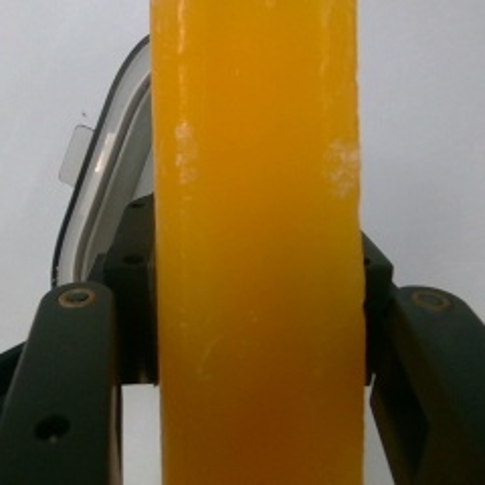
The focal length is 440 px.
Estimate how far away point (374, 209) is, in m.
0.20
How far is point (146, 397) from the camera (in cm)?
20.1
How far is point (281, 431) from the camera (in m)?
0.07
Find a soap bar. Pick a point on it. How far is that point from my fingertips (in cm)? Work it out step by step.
Where the fingertips would meet: at (219, 223), depth ≈ 10.8 cm
Soap bar: at (257, 158), depth ≈ 7.2 cm
Forward = object depth − fingertip depth = 7.2 − 10.8 = -3.6 cm
Right of the fingertips ≈ 0.5 cm
Down from the fingertips ≈ -0.9 cm
Distance = √(forward² + right² + down²) = √((-3.6)² + 0.5² + (-0.9)²) = 3.7 cm
